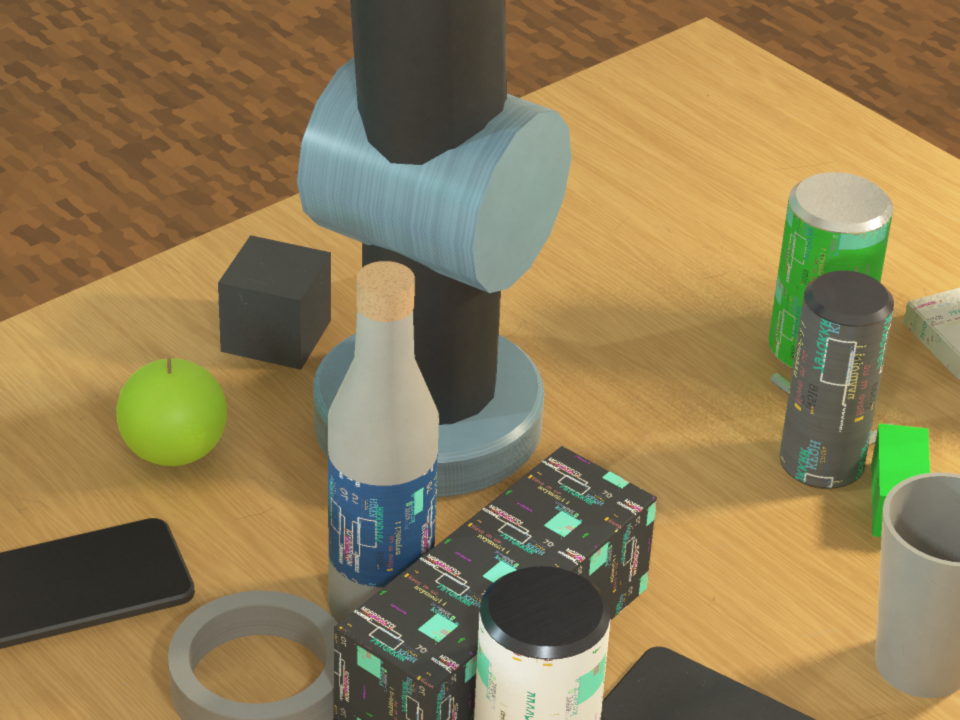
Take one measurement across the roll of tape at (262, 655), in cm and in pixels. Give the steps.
Physical size ≈ 9.0 cm
Opposite edges: (168, 655), (333, 655)
Size in the image = 333 − 168 = 165 px
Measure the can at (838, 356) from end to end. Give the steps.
Physical size ≈ 13.9 cm
Opposite edges: (817, 487), (853, 271)
Size in the image = √((853 − 817)² + (487 − 271)²) = 219 px
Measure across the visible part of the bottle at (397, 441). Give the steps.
Physical size ≈ 5.9 cm
Opposite edges: (328, 441), (437, 441)
Size in the image = 437 − 328 = 109 px
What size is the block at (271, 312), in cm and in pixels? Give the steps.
Physical size ≈ 7.9 cm
Opposite edges: (261, 360), (287, 243)
Size in the image = √((287 − 261)² + (360 − 243)²) = 120 px
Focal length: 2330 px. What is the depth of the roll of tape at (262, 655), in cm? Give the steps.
Distance = focal length × physical size / size in the image = 2330 × 9.0 / 165 = 127.1 cm
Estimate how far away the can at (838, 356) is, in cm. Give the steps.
Distance = focal length × physical size / size in the image = 2330 × 13.9 / 219 = 147.9 cm
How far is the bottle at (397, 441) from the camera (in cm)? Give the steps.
Distance = focal length × physical size / size in the image = 2330 × 5.9 / 109 = 126.1 cm
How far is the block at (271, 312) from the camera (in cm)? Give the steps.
Distance = focal length × physical size / size in the image = 2330 × 7.9 / 120 = 153.4 cm
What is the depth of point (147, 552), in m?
1.361
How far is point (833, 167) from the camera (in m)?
1.727
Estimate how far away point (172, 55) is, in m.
3.563
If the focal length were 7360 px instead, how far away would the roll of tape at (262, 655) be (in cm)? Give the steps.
Distance = focal length × physical size / size in the image = 7360 × 9.0 / 165 = 401.5 cm
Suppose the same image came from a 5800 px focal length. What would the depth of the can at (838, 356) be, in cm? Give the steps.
Distance = focal length × physical size / size in the image = 5800 × 13.9 / 219 = 368.1 cm
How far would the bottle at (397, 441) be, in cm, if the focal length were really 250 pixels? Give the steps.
Distance = focal length × physical size / size in the image = 250 × 5.9 / 109 = 13.5 cm
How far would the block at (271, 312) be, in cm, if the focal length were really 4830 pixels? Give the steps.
Distance = focal length × physical size / size in the image = 4830 × 7.9 / 120 = 318.0 cm
